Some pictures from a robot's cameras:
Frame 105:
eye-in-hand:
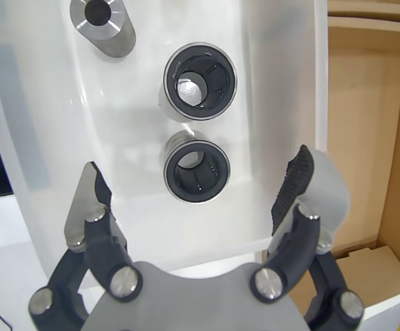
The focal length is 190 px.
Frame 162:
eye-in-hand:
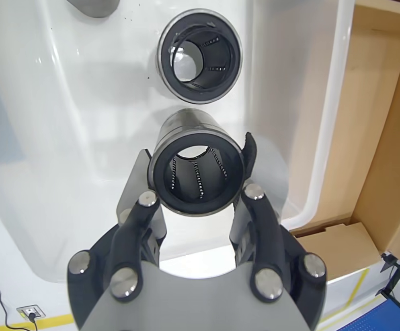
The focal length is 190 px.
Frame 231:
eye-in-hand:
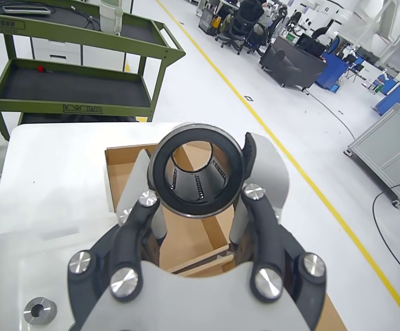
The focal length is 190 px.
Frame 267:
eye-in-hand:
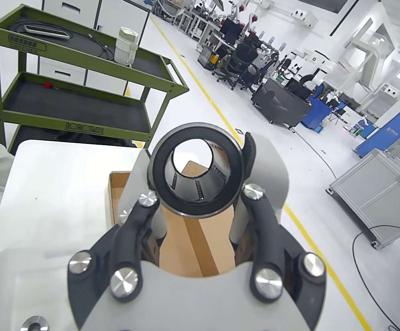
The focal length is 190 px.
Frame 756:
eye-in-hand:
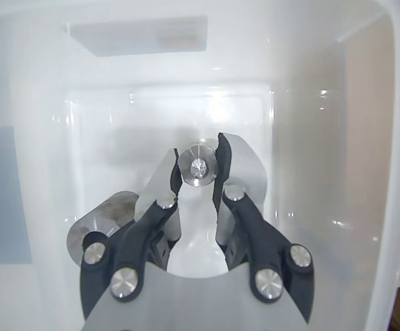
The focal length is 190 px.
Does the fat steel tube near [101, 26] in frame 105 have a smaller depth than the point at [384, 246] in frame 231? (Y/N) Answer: Y
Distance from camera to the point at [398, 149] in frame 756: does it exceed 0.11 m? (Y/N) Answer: N
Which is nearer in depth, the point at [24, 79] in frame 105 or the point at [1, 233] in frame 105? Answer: point at [24, 79] in frame 105
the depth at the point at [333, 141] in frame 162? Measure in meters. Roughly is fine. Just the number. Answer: 0.25
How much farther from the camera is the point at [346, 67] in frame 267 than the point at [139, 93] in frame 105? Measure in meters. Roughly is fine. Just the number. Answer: 5.77
